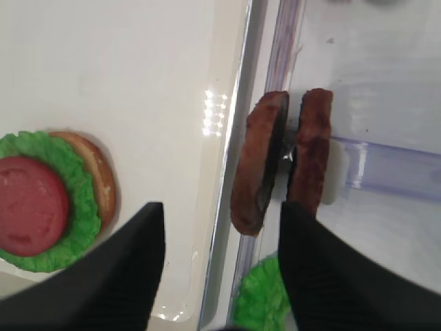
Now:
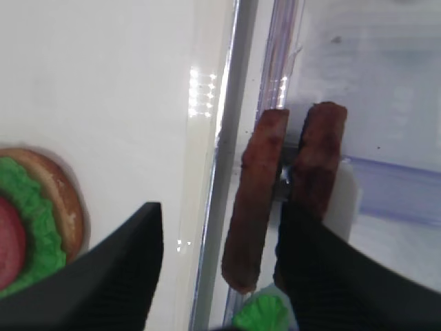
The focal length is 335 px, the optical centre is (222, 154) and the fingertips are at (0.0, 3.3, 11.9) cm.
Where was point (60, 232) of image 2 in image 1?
[97, 201]
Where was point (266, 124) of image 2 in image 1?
[266, 97]
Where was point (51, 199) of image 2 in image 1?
[91, 173]
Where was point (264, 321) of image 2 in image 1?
[269, 281]
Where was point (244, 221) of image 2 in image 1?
[248, 165]
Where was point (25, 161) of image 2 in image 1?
[71, 140]
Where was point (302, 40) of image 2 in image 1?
[302, 41]
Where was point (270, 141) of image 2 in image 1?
[269, 107]
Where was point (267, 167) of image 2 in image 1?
[266, 126]
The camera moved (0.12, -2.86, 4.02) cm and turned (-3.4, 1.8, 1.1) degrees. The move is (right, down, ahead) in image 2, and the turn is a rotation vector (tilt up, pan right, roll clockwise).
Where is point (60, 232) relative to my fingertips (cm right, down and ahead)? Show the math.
In image 1: (97, 201)
Lens distortion: small
Without the rotation = (97, 201) rotated by (3.4, -1.8, -1.1) degrees = (87, 184)
Disparity in y = 184 - 232 = -48 px
Pixels from centre = 184 - 154 = 30 px
Depth = (focal length × move down - pixels from centre × move ahead) / disparity = (335 × (-2.86) - 30 × 4.02) / (-48) = (-958.1 - 120.6) / (-48) = -1078.7 / (-48) = 22.5 cm
Right of the camera = (x - centre x) × depth / focal length = (60 - 222) × 22.5 / 335 = -10.9 cm
Down from the camera = (y - centre y) × depth / focal length = (232 - 154) × 22.5 / 335 = 5.2 cm
From the fingertips = (right, down, depth) - fingertips = (-10.9, 5.2, 22.5) - (0.0, 3.3, 11.9) = (-10.9, 1.9, 10.6) cm
Between the fingers? no
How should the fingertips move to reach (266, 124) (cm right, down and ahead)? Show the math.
In image 1: (266, 97)
Lens distortion: small
Without the rotation = (266, 97) rotated by (3.4, -1.8, -1.1) degrees = (254, 76)
Disparity in y = 76 - 124 = -48 px
Pixels from centre = 76 - 154 = -78 px
Depth = (focal length × move down - pixels from centre × move ahead) / disparity = (335 × (-2.86) - (-78) × 4.02) / (-48) = (-958.1 - (-313.56)) / (-48) = -644.54 / (-48) = 13.4 cm
Right of the camera = (x - centre x) × depth / focal length = (266 - 222) × 13.4 / 335 = 1.8 cm
Down from the camera = (y - centre y) × depth / focal length = (124 - 154) × 13.4 / 335 = -1.2 cm
From the fingertips = (right, down, depth) - fingertips = (1.8, -1.2, 13.4) - (0.0, 3.3, 11.9) = (1.8, -4.5, 1.5) cm
Between the fingers? no
